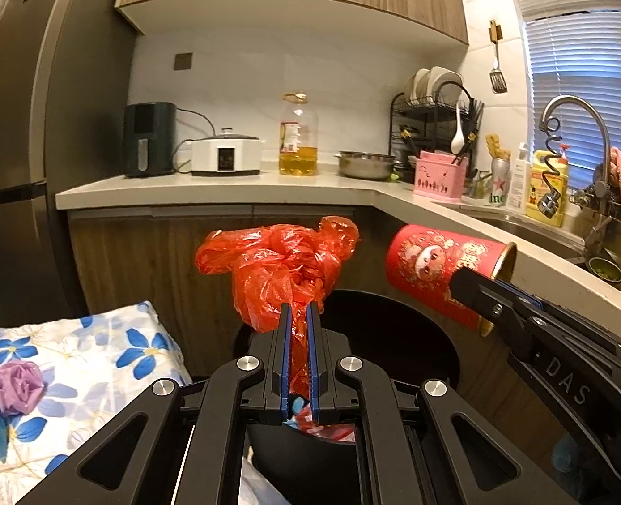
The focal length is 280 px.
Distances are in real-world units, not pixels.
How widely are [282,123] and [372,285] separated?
70.1cm

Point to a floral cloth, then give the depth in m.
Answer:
(79,353), 0.257 m

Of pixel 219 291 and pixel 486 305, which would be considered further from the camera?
pixel 219 291

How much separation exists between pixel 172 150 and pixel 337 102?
0.789m

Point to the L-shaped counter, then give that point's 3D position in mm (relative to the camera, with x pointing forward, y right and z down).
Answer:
(223, 186), at (665, -226, -171)

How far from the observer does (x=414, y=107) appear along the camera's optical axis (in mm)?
1056

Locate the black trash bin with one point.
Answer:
(393, 318)

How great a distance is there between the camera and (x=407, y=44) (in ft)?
3.303

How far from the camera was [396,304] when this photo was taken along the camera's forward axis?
326 millimetres

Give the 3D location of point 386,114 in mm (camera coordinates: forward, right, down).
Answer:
(1229, 394, -700)

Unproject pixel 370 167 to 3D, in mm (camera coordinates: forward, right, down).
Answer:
(1060, 246, -347)

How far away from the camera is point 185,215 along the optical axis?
68.2 centimetres

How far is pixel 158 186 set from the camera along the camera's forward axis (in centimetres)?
62.6

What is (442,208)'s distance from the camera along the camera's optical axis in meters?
0.541

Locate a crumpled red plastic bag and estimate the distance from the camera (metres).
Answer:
(278, 264), 0.151 metres

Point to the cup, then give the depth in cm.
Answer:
(433, 264), 15.7 cm

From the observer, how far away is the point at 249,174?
949 millimetres

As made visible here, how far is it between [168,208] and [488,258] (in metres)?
0.732

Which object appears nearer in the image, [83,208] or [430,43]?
[83,208]

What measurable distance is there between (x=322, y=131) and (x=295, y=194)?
0.648 meters

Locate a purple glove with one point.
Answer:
(19, 385)

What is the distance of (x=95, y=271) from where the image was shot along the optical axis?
668mm

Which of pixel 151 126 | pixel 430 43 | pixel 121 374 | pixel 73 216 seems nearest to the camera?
pixel 121 374
